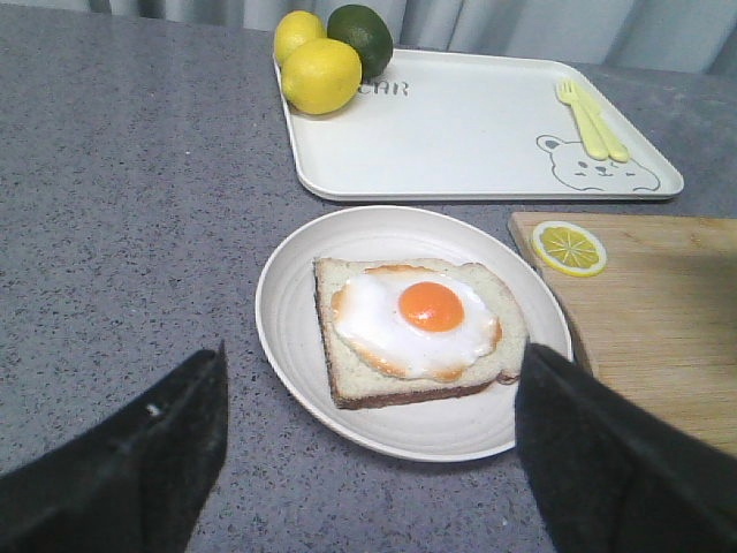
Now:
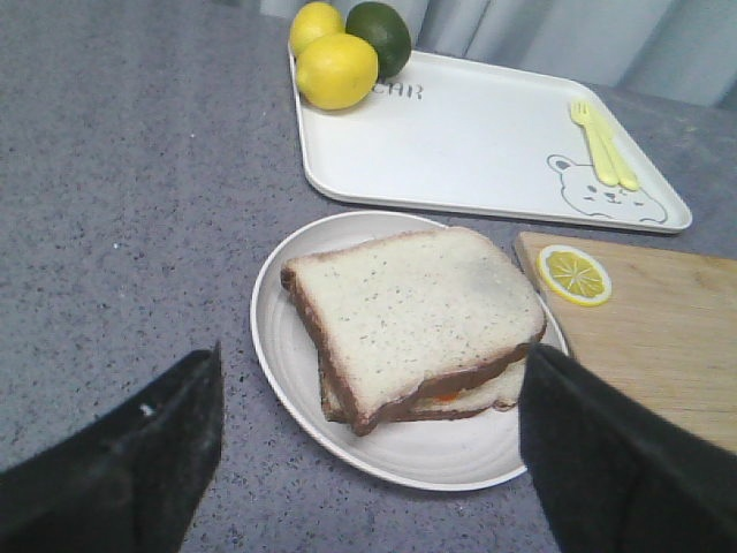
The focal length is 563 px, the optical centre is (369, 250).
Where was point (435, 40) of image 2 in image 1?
[417, 36]
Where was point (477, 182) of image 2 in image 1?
[468, 169]
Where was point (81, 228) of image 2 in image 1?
[88, 251]
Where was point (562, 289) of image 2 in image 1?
[558, 263]
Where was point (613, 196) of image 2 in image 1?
[604, 169]
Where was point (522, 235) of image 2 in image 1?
[515, 215]
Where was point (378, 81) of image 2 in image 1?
[363, 82]
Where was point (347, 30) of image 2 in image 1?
[328, 35]
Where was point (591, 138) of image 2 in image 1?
[578, 116]
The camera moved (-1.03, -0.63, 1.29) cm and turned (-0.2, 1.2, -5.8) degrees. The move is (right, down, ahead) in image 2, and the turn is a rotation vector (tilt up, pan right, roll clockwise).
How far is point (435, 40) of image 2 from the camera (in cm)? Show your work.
Match in image 1: (417, 36)
Lens distortion: small
Without the rotation = (417, 36) rotated by (0.2, -1.2, 5.8) degrees = (427, 40)
Shift in x = 427 − 435 = -8 px, too small to triangulate
Depth by eye ≈ 70.5 cm
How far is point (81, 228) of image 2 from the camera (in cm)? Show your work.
Match in image 1: (88, 251)
Lens distortion: small
Without the rotation = (88, 251) rotated by (0.2, -1.2, 5.8) degrees = (75, 220)
Shift in y = 220 − 228 = -8 px, too small to triangulate
Depth by eye ≈ 35.2 cm
